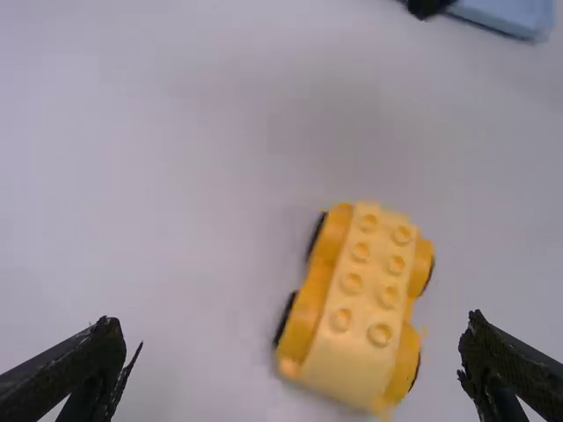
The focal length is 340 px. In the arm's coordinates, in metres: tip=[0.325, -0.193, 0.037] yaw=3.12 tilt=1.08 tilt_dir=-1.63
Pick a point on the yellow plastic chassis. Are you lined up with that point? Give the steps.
Yellow plastic chassis: pixel (362, 303)
Going straight down, the gripper lands at: (280, 385)
Error right in the picture: about 0.032 m
Error up in the picture: about 0.025 m
Picture right, in the arm's axes = (cos(yaw), sin(yaw)) = (cos(3.12), sin(3.12)) = (-1.000, 0.022)
Picture up, in the arm's axes = (-sin(yaw), cos(yaw)) = (-0.022, -1.000)
Move = error right * picture right + error up * picture up = 0.032 * (-1.000, 0.022) + 0.025 * (-0.022, -1.000) = (-0.033, -0.024) m
Goal = tip + move = (0.325, -0.193) + (-0.033, -0.024) = (0.292, -0.217) m
Distance to move = sqrt((-0.033)^2 + (-0.024)^2) = 0.041 m
Lined up (within 0.02 m)? 0.041 >= 0.02, so no
